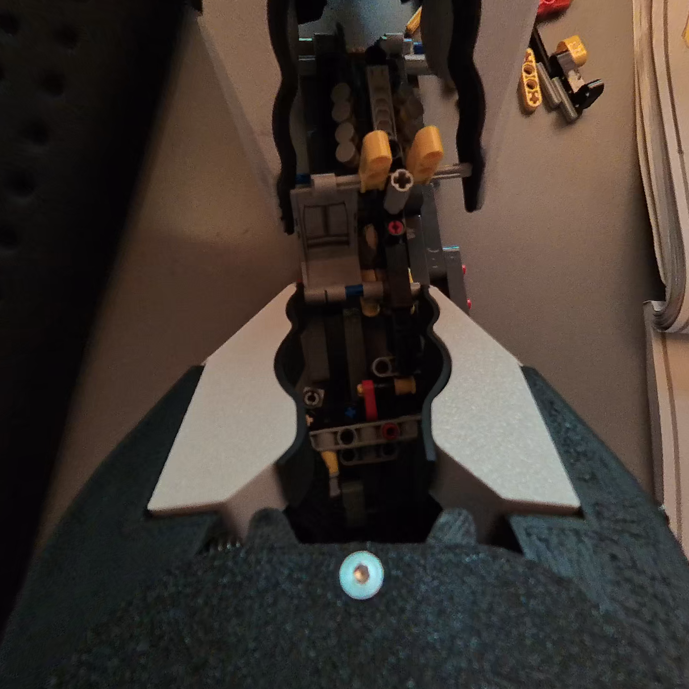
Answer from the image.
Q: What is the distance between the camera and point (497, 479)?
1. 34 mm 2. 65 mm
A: 2
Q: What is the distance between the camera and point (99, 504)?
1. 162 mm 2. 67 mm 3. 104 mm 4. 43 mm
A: 2
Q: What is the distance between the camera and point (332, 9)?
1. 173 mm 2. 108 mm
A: 1
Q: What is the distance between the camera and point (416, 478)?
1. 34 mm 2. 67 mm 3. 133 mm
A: 3
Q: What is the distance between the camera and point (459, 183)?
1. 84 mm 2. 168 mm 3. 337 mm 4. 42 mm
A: 2
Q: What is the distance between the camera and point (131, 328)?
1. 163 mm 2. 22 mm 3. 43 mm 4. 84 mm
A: 1
